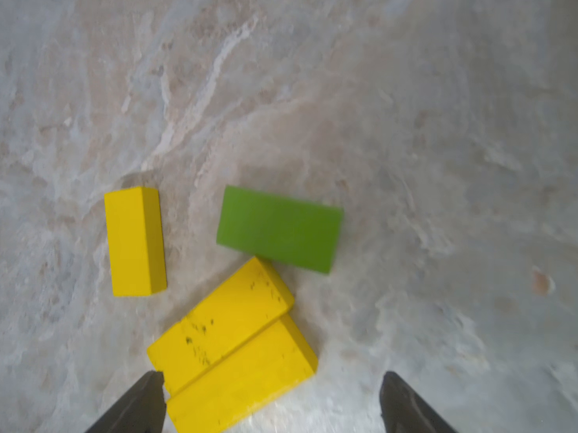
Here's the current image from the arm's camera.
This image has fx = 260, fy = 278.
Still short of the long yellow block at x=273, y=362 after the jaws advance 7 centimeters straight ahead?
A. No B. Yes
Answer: A. No
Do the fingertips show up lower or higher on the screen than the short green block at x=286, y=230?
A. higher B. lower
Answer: B. lower
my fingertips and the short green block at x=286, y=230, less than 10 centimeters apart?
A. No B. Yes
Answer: B. Yes
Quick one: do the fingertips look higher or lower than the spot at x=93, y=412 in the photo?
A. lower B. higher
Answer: B. higher
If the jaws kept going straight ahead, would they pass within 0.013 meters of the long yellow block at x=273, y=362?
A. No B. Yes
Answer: A. No
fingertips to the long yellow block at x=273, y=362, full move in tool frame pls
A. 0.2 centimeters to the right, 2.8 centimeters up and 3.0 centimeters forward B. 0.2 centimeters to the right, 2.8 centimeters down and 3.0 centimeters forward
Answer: B. 0.2 centimeters to the right, 2.8 centimeters down and 3.0 centimeters forward
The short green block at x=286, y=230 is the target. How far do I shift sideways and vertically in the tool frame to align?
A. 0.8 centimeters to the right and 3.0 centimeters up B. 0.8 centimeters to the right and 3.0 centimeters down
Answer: A. 0.8 centimeters to the right and 3.0 centimeters up
